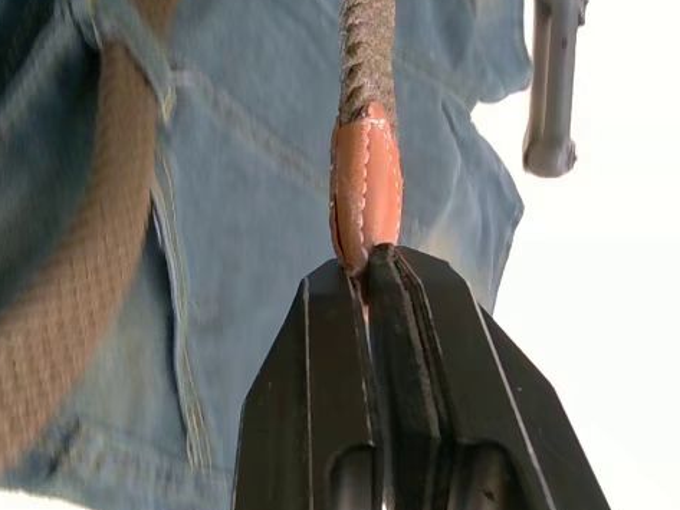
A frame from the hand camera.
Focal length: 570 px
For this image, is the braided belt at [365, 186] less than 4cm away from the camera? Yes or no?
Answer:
No.
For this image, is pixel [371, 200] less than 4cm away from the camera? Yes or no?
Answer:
No.
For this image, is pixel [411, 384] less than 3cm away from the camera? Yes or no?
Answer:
No.
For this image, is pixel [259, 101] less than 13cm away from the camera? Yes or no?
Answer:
No.
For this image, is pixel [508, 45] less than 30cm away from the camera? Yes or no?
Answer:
No.
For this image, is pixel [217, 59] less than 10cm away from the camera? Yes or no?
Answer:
No.
